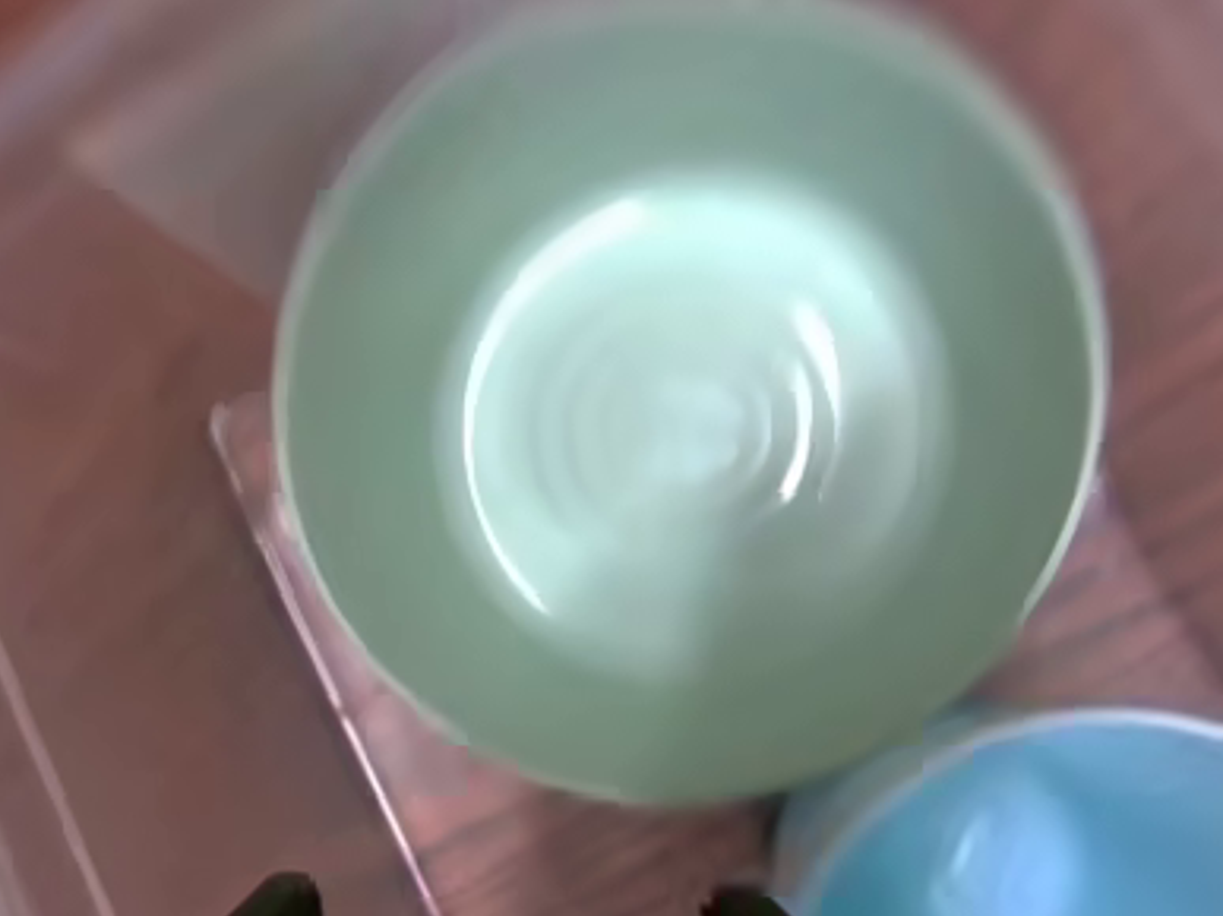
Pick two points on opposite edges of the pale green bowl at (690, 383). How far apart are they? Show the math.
True size ≈ 11.9 cm
Edge pixels: (276, 411), (1101, 396)
Size in pixels = √((1101 - 276)² + (411 - 396)²) = 825 px
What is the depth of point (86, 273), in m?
0.251
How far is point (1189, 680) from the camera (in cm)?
18.9
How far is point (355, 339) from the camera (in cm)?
17.3
